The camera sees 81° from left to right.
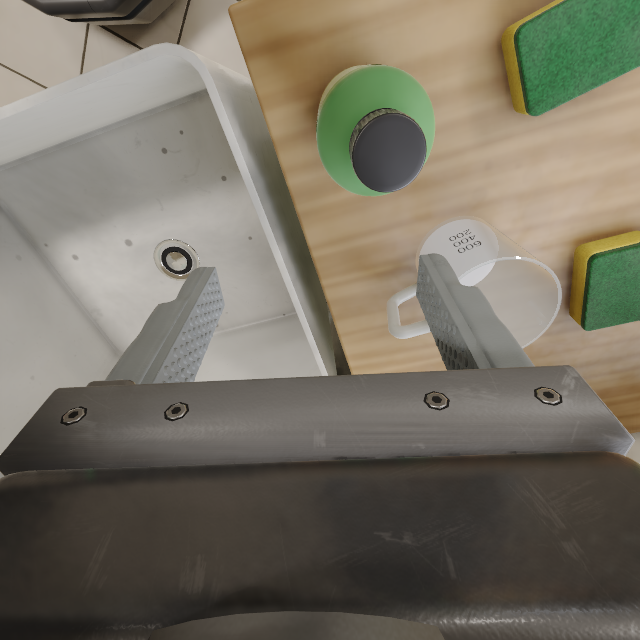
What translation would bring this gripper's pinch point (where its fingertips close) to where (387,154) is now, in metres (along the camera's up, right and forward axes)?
(0.058, 0.031, 0.005)

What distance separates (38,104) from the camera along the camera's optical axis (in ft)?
1.054

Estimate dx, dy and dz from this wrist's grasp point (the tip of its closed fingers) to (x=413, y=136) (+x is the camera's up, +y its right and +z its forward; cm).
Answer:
(6.4, 4.2, 0.1)

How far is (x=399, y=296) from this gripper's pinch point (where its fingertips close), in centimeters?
23.4

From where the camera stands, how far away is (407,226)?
379 mm

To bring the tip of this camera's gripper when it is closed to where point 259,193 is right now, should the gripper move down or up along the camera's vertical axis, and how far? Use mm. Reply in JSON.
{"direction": "up", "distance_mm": 110}

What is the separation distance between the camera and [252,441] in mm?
66

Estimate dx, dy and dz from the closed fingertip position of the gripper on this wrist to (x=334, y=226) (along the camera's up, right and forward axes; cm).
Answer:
(7.8, 1.6, 21.6)

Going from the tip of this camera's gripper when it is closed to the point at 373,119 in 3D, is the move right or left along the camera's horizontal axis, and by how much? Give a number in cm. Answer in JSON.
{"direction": "right", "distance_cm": 2.4}

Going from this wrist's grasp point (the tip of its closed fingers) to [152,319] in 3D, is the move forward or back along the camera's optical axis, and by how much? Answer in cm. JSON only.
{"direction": "back", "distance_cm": 3.8}

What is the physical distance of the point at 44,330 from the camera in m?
0.712

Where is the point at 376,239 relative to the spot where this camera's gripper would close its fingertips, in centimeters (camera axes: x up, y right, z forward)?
(6.7, 6.0, 22.4)

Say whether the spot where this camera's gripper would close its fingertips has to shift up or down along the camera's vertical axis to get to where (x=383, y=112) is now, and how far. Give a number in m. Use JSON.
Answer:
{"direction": "up", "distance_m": 0.075}

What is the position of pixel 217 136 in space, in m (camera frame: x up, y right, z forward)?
(0.304, -0.170, 0.615)

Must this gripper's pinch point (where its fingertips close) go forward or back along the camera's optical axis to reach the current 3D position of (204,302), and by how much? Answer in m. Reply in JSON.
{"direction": "back", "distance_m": 0.020}

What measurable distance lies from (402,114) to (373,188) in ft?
0.106

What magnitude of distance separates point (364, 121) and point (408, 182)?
3.4 cm

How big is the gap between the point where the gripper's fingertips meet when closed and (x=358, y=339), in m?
0.304

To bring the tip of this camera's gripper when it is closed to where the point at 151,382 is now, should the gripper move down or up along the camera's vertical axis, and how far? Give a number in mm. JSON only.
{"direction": "down", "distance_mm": 34}

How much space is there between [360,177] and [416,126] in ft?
0.103
